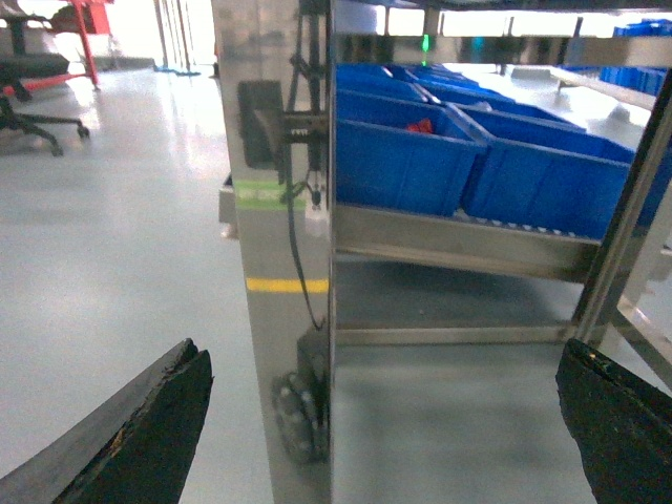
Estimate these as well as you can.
Let me know the depth of the surface at [447, 253]. (Unit: centimeters)
roughly 87.9cm
For the log: distance between the surface at [581, 425] and the surface at [595, 399] in centimeters?
roughly 0.9cm
Does the surface at [615, 289] fall at a range of less than 200cm from the camera? Return a boolean.
true
The surface at [403, 164] or the surface at [573, 376]: which one is farther away from the camera?
the surface at [403, 164]
Distance to the surface at [408, 168] exceeds distance to the surface at [595, 399] by how much in centimeters?
roughly 74.4cm
If I'm looking through this camera, how far away is the surface at [581, 425] in centimeters?
roughly 9.1cm
Next, the distance between the surface at [408, 168] and the surface at [573, 376]. (Unit: centimeters)
roughly 77.0cm
What's the spatial distance between the surface at [447, 253] and the surface at [403, 164] in centimeters?
roughly 20.8cm
